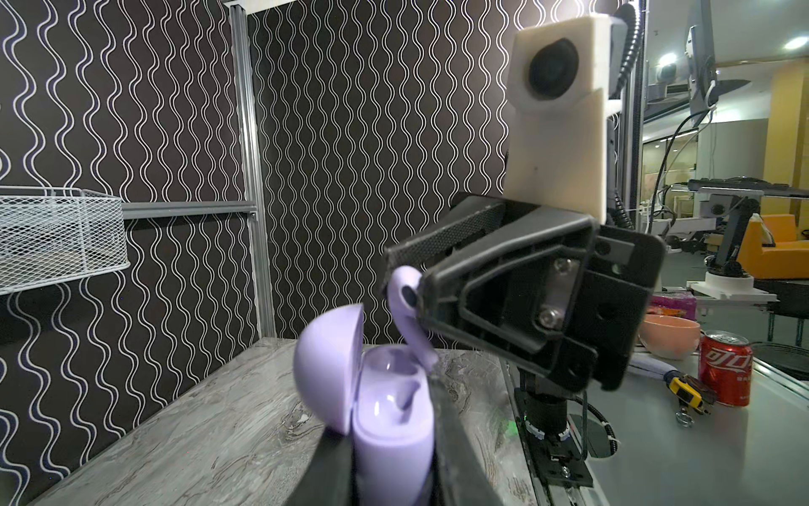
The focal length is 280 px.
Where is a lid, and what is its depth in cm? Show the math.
Location: (325, 364)
Edges: (293, 360), (357, 370)
Apparent span = sqrt((357 - 293)^2 + (370 - 360)^2) = 65 px
True span ≈ 1.7 cm
Depth = focal length * true span / apparent span = 280 * 1.7 / 65 = 7.3 cm
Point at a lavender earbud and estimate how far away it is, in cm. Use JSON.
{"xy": [405, 307], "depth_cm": 8.7}
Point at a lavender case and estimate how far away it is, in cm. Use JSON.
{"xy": [388, 431], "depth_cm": 6.5}
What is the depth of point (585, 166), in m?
0.123
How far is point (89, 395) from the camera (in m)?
0.509
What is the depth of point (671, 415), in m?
0.510
